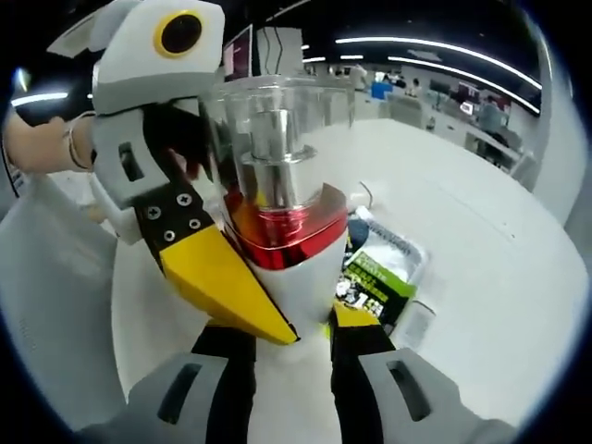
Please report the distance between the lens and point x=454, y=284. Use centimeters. 16.0
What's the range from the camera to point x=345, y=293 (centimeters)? 17.1
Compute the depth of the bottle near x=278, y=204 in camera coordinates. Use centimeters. 5.0
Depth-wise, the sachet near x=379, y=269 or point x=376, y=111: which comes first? sachet near x=379, y=269
